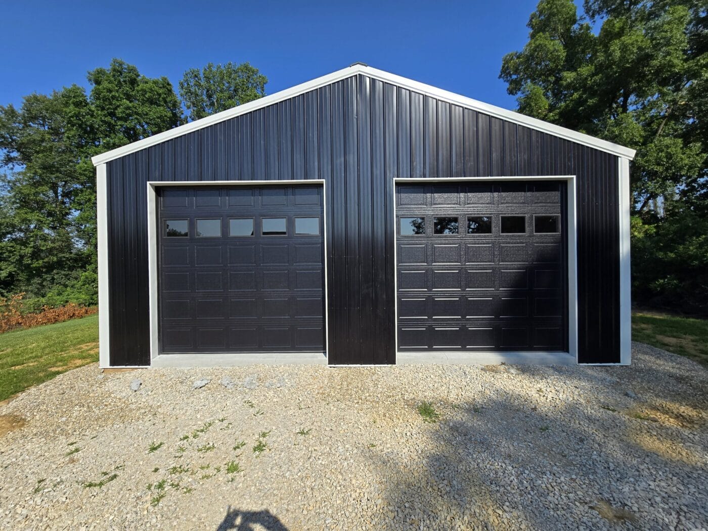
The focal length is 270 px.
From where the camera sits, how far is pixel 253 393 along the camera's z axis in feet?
13.3

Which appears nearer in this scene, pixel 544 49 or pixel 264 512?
pixel 264 512

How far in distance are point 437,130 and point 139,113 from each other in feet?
68.0

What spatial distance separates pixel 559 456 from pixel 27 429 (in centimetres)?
606

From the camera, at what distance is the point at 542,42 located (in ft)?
39.8

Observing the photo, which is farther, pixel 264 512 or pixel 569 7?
pixel 569 7

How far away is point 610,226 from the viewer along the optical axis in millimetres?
4945

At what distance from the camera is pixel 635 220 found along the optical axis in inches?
420

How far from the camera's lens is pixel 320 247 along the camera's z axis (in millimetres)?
5305

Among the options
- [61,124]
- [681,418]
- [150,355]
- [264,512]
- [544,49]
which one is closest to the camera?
[264,512]

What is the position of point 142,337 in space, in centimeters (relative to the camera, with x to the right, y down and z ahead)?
(-389, 132, 503)

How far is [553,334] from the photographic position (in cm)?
518

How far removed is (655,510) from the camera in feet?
6.86

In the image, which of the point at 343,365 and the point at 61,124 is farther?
the point at 61,124

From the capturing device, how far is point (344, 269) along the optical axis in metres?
5.07

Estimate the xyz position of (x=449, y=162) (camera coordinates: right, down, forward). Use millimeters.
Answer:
(1777, -1908, 5070)

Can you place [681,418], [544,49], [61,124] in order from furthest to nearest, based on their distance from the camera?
1. [61,124]
2. [544,49]
3. [681,418]

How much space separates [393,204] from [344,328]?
247cm

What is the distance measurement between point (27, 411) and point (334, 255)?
484 cm

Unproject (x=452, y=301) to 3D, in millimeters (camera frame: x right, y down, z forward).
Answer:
(1896, 684, 5242)

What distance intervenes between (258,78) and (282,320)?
908 inches

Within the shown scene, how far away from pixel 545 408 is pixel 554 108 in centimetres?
1396

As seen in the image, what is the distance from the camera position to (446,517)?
204 centimetres
